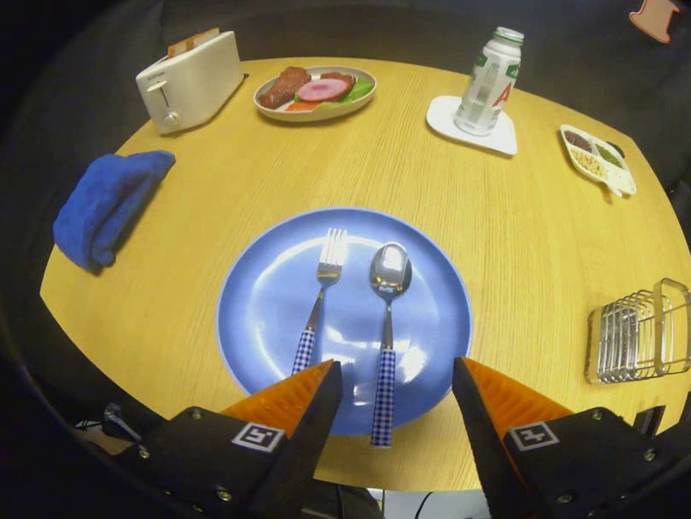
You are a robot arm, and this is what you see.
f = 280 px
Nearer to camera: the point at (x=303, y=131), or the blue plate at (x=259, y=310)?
blue plate at (x=259, y=310)

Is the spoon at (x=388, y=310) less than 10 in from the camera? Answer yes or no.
yes

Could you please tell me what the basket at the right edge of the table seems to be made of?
It seems to be made of metal wire.

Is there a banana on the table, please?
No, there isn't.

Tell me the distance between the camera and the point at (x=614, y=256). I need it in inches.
8.9

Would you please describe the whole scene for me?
A round-edged, light wooden table holds a large blue plate with a fork and a spoon that have checkered handles. Around it are a white toaster, a blue cloth, a plate of food, a white and green bottle-shaped container on a white dish, a divided dish and a wire basket. Two black gripper fingers with orange pads reach in from the bottom of the view.

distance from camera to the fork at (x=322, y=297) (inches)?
8.9

